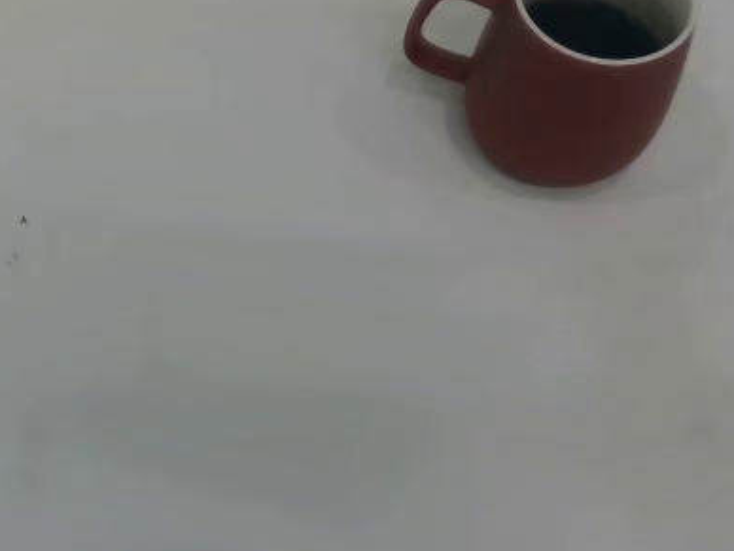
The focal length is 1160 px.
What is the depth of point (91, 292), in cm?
55.1
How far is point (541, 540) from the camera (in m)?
0.501
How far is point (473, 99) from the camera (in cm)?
56.7
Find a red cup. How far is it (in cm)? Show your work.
Pixel: (560, 116)
Edge pixels: (466, 94), (693, 22)
Size in pixels = √((693 - 466)² + (94 - 22)²) = 238 px
True size ≈ 10.5 cm
Depth = focal length × true size / size in pixels = 1160 × 10.5 / 238 = 51.2 cm
